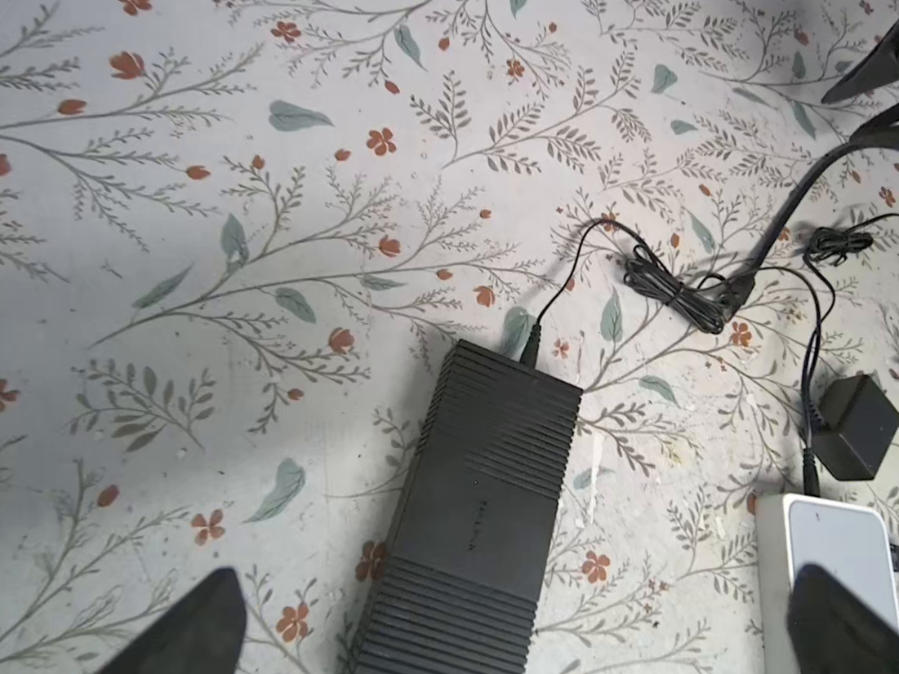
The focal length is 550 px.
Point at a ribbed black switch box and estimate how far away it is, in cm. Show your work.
Position in the image: (468, 532)
Endpoints: (390, 526), (546, 565)
Size in pixels = √((546 − 390)² + (565 − 526)²) = 161 px
True size ≈ 6.8 cm
Depth = focal length × true size / size in pixels = 550 × 6.8 / 161 = 23.2 cm
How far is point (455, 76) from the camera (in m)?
0.34
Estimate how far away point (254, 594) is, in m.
0.22
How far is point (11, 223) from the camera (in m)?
0.23
